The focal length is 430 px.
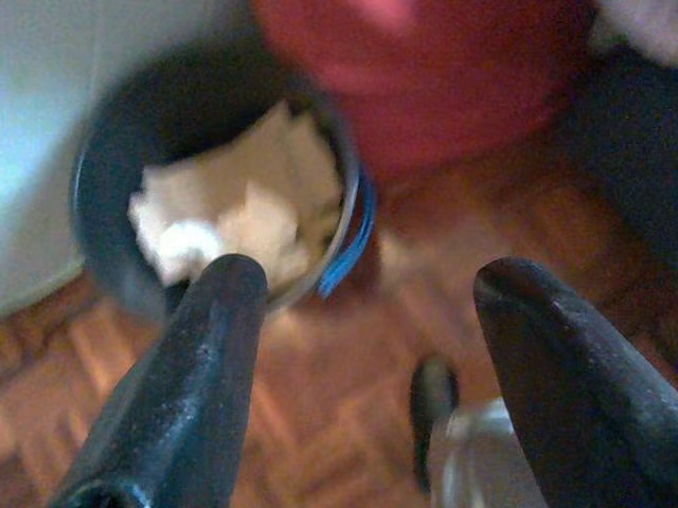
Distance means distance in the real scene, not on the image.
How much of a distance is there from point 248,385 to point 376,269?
58.0cm

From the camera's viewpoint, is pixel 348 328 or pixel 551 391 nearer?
pixel 551 391

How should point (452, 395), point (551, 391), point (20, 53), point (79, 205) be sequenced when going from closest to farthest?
1. point (551, 391)
2. point (20, 53)
3. point (79, 205)
4. point (452, 395)

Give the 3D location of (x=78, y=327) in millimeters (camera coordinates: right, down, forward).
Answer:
(-412, 119, 680)

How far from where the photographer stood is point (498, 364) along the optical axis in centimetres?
9.4

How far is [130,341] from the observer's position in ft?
2.207

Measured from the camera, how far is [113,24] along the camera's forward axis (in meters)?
0.389

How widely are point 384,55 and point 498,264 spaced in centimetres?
34.6

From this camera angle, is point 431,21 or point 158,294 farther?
point 158,294

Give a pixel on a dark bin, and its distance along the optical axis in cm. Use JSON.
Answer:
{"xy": [118, 158], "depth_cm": 48.6}

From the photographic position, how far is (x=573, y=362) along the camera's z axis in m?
0.065

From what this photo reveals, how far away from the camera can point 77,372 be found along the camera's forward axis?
67.2 centimetres

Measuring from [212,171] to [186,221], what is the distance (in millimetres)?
72

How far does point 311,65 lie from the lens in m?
0.380

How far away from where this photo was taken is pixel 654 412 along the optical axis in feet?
0.182

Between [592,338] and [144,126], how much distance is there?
1.695ft

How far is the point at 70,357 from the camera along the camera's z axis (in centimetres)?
67.5

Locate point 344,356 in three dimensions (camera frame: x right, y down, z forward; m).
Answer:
(0.013, 0.155, 0.642)
